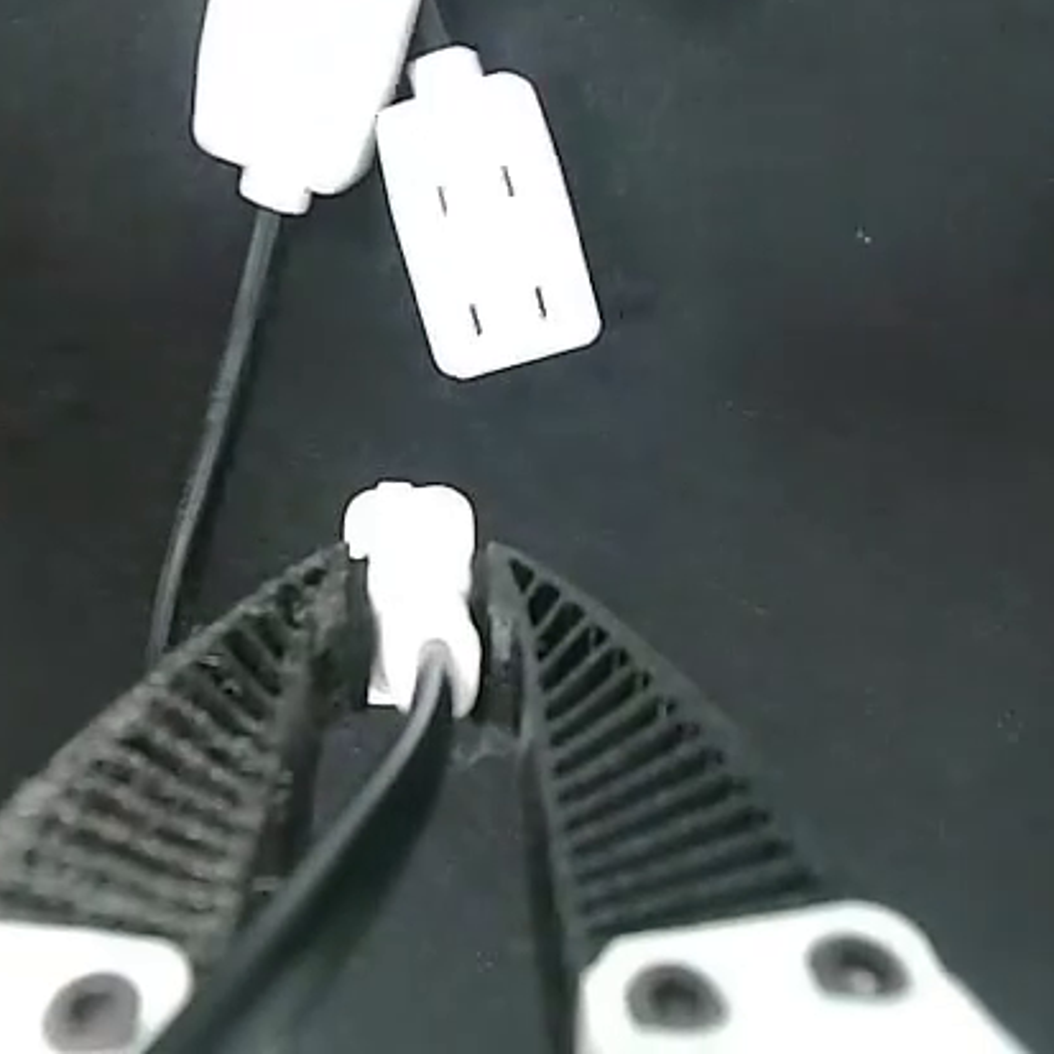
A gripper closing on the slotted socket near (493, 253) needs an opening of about 3 cm.
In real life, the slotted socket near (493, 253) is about 6 cm long.
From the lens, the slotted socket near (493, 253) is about 21 cm away.
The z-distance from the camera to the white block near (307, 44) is 20 cm.
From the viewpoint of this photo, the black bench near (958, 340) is 23 cm away.
